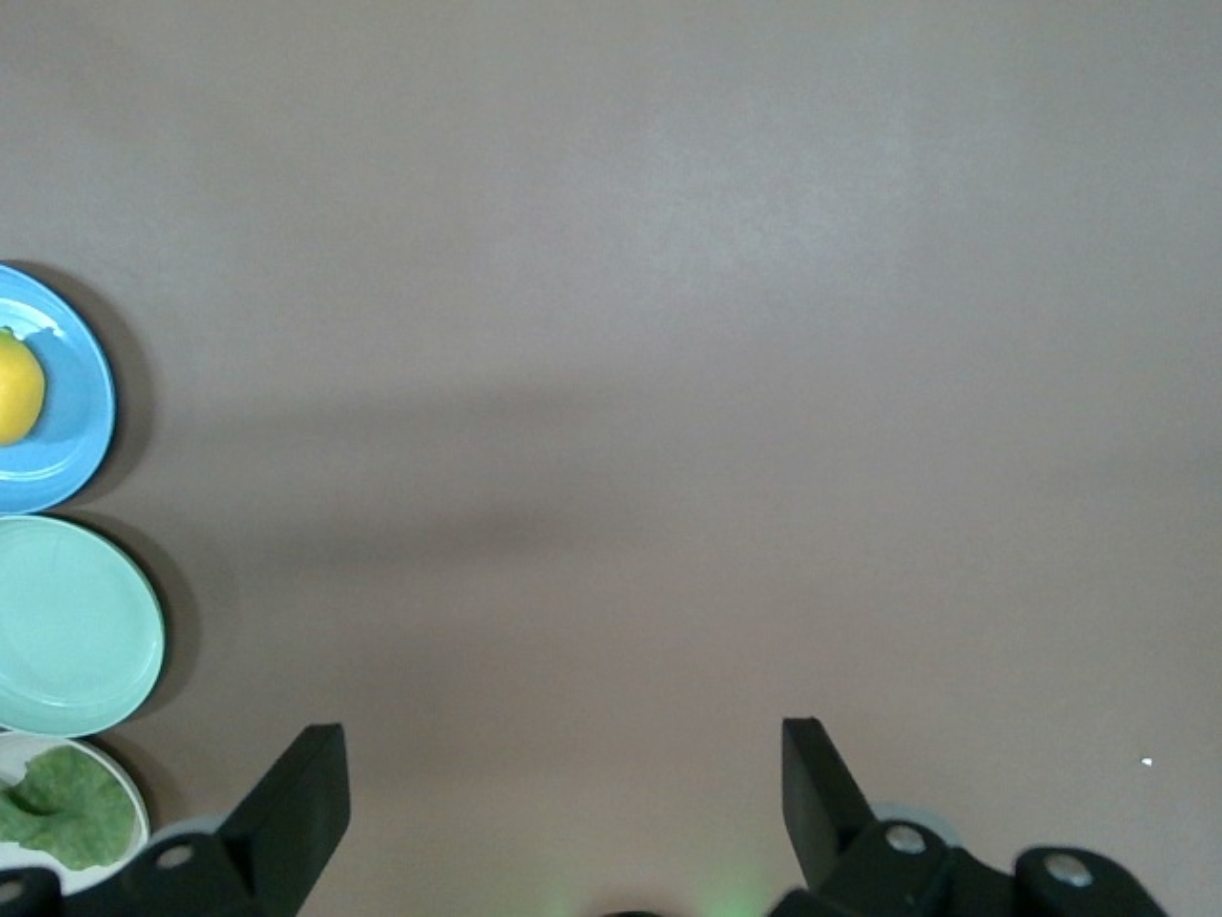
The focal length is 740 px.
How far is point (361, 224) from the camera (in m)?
0.556
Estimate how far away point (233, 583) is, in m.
0.624
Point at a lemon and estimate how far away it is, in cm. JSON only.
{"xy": [16, 390], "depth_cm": 53.7}
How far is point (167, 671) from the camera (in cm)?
64.2
